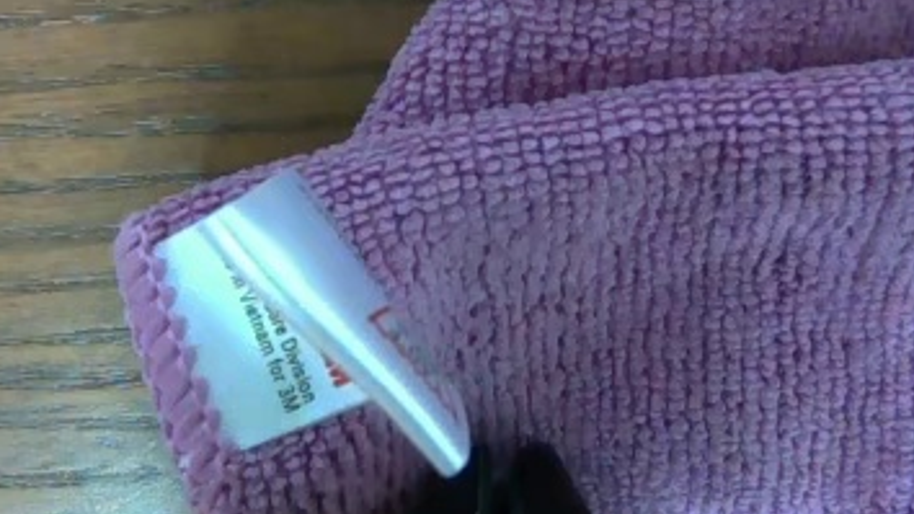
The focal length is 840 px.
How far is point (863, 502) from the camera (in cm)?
9.2
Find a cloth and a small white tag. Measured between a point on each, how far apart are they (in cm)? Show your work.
Cloth: at (817, 197), depth ≈ 8.4 cm
Small white tag: at (277, 386), depth ≈ 7.9 cm
Gap in the image plane ≈ 5.6 cm
Depth gap = 8.4 − 7.9 = 0.5 cm
Total distance = √(gap in the image plane² + depth gap²) = √(5.6² + 0.5²) = 5.6 cm
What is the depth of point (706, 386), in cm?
8.9
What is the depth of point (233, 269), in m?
0.078
